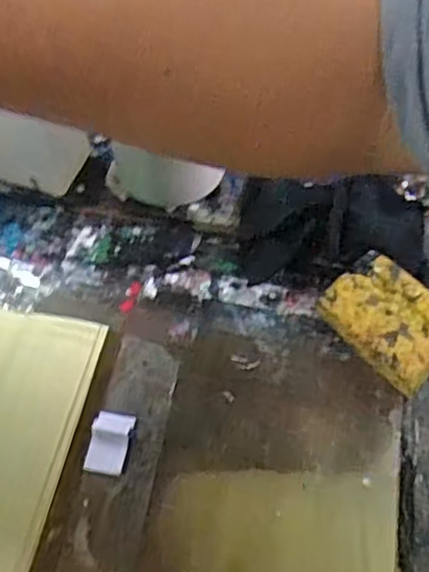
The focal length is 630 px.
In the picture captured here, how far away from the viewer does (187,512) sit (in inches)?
17.76

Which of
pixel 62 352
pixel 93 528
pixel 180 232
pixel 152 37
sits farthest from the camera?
pixel 180 232

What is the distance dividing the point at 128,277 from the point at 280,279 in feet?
0.424

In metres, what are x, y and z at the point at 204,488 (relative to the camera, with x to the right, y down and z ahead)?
(-0.006, 0.136, 0.458)

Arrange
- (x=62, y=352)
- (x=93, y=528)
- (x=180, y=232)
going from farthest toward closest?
(x=180, y=232)
(x=62, y=352)
(x=93, y=528)

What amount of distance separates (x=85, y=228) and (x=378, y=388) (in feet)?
0.932

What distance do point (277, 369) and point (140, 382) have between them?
0.105 m

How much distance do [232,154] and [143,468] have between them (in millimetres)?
278

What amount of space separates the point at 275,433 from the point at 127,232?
21.5 centimetres

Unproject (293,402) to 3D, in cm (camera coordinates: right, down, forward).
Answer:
(5.9, 8.6, 48.8)

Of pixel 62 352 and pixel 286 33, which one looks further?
pixel 62 352

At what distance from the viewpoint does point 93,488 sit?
0.457m

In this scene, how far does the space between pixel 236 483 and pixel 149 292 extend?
166 mm

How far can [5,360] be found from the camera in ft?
1.626

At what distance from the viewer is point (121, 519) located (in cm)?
44.7

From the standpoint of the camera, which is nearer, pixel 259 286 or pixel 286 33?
pixel 286 33

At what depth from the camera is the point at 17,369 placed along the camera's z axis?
1.612 feet

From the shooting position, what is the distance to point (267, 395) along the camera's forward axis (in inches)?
19.35

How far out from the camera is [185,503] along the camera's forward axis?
17.86 inches

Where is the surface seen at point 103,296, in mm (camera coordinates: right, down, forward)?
(-92, 7, 536)

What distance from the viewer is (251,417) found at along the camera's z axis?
48.4 centimetres

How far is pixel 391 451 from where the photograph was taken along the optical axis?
467mm
